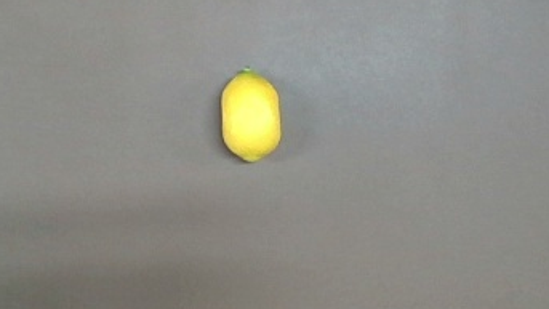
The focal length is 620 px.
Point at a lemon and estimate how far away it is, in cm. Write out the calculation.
Location: (252, 117)
Endpoints: (248, 69), (253, 160)
Size in the image = √((253 − 248)² + (160 − 69)²) = 91 px
Physical size ≈ 8.9 cm
Distance = focal length × physical size ÷ size in the image = 620 × 8.9 ÷ 91 = 60.6 cm
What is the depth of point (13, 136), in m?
0.645
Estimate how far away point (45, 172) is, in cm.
64.5
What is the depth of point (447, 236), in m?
0.646
